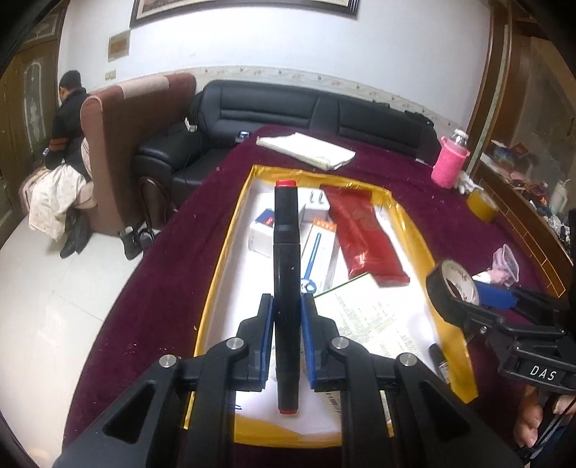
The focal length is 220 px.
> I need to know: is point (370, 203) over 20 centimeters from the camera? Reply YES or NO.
YES
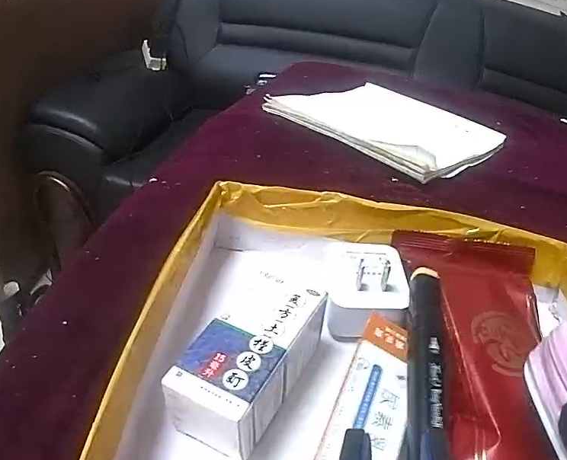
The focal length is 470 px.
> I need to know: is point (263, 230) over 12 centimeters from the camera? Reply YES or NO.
YES
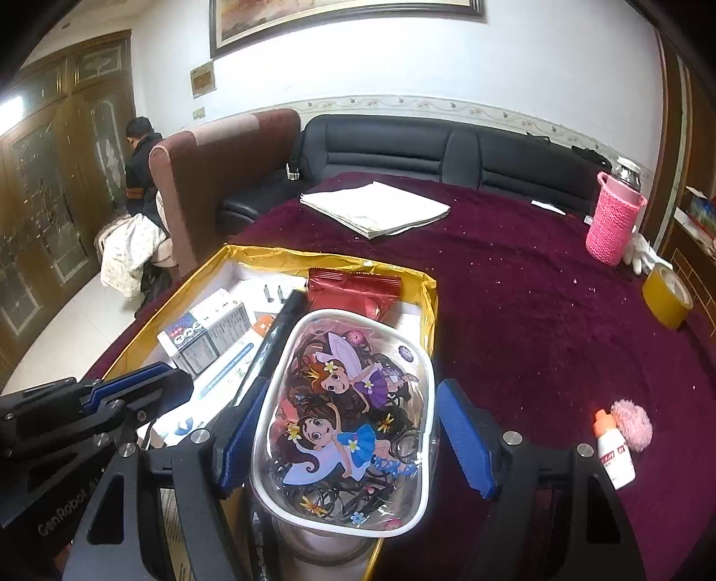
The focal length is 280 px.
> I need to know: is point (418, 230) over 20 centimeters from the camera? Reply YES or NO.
YES
